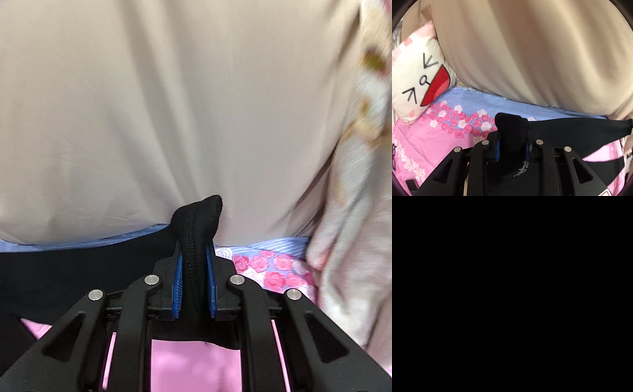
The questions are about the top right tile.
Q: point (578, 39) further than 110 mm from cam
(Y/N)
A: Y.
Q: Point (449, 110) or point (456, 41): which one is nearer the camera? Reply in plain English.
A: Between point (456, 41) and point (449, 110), the nearer to the camera turns out to be point (456, 41).
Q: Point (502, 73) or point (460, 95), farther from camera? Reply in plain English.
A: Of point (502, 73) and point (460, 95), the one farther from the camera is point (460, 95).
